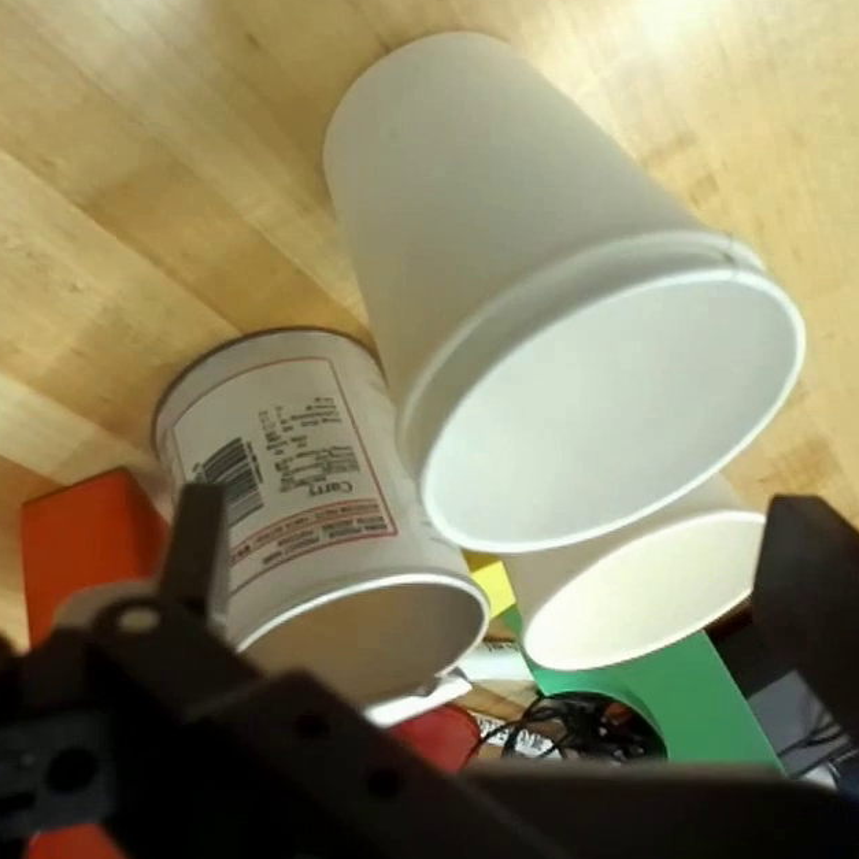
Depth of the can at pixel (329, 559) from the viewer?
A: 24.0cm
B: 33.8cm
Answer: A
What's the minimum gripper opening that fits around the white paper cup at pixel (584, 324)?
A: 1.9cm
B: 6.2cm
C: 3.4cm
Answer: B
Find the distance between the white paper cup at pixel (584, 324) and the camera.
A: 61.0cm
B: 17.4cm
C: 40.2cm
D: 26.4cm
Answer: B
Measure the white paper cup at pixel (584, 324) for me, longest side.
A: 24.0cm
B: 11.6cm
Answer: B
